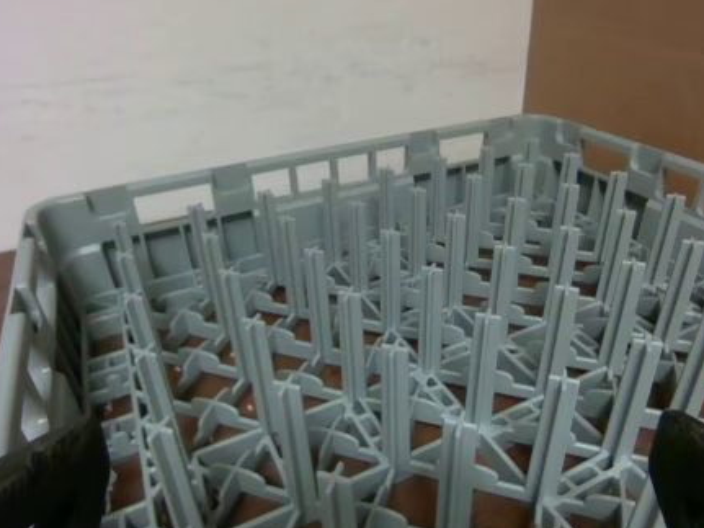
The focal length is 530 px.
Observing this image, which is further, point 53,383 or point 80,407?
point 80,407

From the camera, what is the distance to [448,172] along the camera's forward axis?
1.677ft

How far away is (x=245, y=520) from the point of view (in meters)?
0.261

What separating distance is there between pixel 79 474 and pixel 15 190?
538 millimetres

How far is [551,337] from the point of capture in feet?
1.038

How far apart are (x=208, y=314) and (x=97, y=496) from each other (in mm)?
325

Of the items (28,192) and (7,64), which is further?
(28,192)

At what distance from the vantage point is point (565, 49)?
23.97 inches

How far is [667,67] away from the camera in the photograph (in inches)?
18.98

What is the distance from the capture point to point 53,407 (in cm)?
26.8

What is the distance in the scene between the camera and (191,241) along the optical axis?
457 mm

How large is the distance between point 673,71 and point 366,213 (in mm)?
318

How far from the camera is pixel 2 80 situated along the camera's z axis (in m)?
0.487

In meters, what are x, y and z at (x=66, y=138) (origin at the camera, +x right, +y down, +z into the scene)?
(-0.275, -0.121, 0.526)

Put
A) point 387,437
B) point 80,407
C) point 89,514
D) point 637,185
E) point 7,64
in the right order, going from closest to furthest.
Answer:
1. point 89,514
2. point 387,437
3. point 80,407
4. point 637,185
5. point 7,64

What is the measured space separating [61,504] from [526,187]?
1.582 ft

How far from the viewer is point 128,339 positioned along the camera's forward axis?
38.2cm

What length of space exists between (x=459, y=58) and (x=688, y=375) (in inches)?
18.86

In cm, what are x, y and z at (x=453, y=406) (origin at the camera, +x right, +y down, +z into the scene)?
(6.1, 8.5, 31.3)

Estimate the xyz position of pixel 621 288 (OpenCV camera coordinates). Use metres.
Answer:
(0.167, 0.015, 0.317)

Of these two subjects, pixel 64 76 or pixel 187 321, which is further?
pixel 64 76

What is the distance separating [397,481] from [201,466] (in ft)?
0.344

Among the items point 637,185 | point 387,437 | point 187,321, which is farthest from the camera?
point 637,185
